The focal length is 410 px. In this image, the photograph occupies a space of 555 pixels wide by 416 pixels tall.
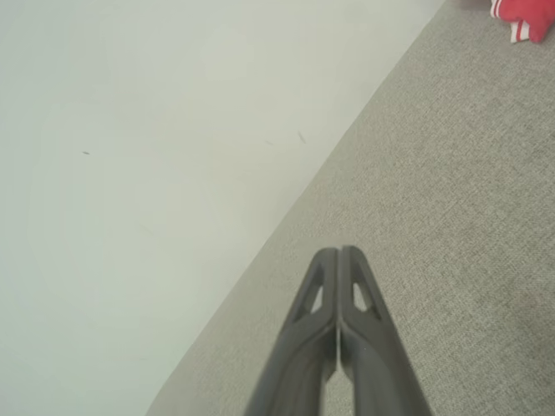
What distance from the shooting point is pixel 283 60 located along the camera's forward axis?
23.16 inches

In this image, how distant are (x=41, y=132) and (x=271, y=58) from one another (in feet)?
1.116

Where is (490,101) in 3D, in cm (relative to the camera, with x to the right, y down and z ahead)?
(13.2, -6.8, 24.4)

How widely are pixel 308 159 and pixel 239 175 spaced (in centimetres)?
11.0

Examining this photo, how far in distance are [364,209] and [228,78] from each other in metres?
0.354

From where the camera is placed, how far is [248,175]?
661 mm

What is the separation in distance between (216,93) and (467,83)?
401 millimetres

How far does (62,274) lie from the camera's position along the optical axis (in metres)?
0.748

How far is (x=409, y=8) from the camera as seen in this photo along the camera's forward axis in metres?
0.548

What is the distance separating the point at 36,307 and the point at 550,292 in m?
0.809

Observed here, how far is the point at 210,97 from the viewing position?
2.021 ft

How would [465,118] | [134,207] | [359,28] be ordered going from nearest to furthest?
[465,118]
[359,28]
[134,207]

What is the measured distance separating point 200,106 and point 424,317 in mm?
501

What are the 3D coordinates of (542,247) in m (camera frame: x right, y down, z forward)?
(0.111, 0.016, 0.156)

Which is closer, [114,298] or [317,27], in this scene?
[317,27]

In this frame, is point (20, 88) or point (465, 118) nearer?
point (465, 118)

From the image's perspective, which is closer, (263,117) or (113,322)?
(263,117)

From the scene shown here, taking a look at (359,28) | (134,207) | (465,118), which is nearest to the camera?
(465,118)

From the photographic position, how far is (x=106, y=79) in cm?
61.6

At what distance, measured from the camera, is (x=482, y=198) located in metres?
0.204

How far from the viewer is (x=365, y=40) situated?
0.570m

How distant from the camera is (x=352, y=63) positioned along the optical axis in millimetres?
583

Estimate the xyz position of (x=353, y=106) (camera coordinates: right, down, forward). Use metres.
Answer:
(0.111, -0.148, 0.605)
